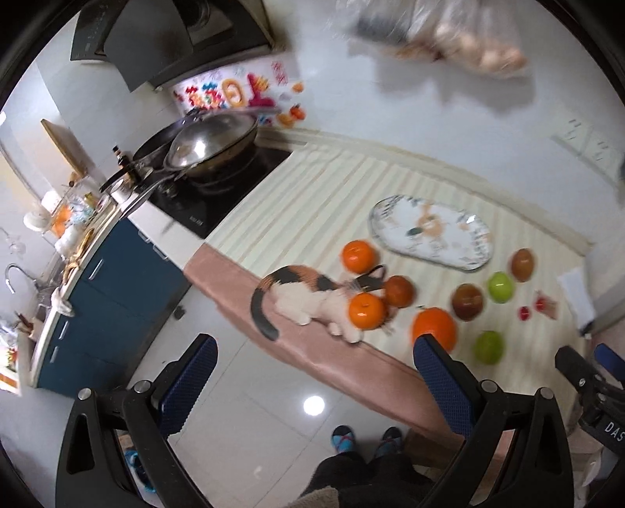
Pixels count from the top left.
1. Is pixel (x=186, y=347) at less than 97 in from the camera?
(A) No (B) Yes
(B)
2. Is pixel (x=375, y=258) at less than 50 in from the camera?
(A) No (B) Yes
(B)
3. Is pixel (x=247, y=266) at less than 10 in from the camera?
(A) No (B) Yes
(A)
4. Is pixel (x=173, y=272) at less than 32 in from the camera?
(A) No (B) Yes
(A)
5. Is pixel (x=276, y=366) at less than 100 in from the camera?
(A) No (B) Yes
(B)
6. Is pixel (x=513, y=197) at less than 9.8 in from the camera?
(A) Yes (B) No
(B)
